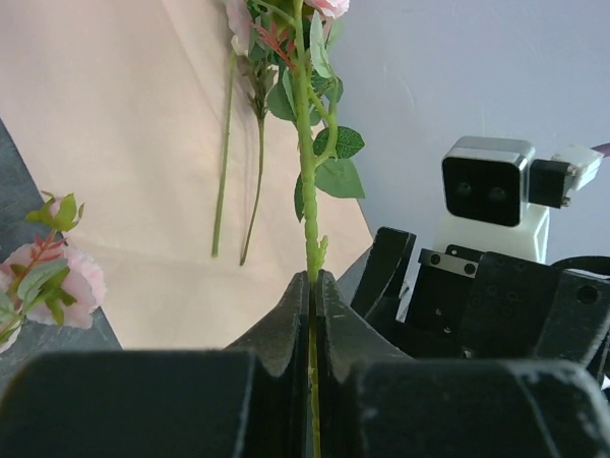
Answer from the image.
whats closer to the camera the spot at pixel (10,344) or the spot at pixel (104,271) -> The spot at pixel (10,344)
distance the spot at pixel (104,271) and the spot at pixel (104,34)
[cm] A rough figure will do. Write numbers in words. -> Twenty-eight centimetres
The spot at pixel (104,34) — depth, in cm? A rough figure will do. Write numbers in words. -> Forty-six centimetres
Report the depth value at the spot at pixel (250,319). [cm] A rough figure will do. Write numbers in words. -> Fifty-two centimetres
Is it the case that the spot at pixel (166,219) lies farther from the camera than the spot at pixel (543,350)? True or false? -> True
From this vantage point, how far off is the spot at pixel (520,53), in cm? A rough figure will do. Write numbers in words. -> Sixty-four centimetres
